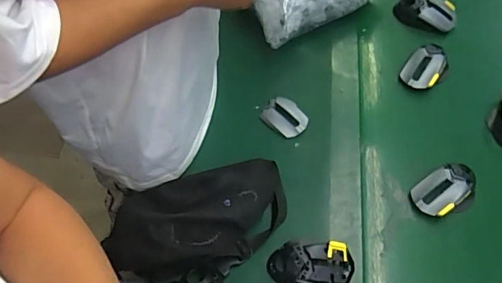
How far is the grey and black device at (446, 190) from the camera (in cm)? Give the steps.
Opposite edges: (417, 210), (471, 169)
Real span ~ 10.5 cm
Apparent span = sqrt((471 - 417)**2 + (210 - 169)**2) = 68 px
Focal length ~ 440 px
Depth = focal length * real span / apparent span = 440 * 10.5 / 68 = 67.9 cm
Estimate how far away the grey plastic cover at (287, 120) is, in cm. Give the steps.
Opposite edges: (268, 101), (303, 132)
Real span ~ 8.0 cm
Apparent span = sqrt((303 - 268)**2 + (132 - 101)**2) = 47 px
Depth = focal length * real span / apparent span = 440 * 8.0 / 47 = 74.9 cm
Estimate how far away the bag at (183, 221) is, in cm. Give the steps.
Opposite edges: (102, 246), (286, 200)
Real span ~ 28.0 cm
Apparent span = sqrt((286 - 102)**2 + (246 - 200)**2) = 190 px
Depth = focal length * real span / apparent span = 440 * 28.0 / 190 = 64.8 cm
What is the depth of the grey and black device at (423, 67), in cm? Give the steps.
Opposite edges: (439, 46), (411, 88)
Real span ~ 9.3 cm
Apparent span = sqrt((439 - 411)**2 + (88 - 46)**2) = 50 px
Depth = focal length * real span / apparent span = 440 * 9.3 / 50 = 81.8 cm
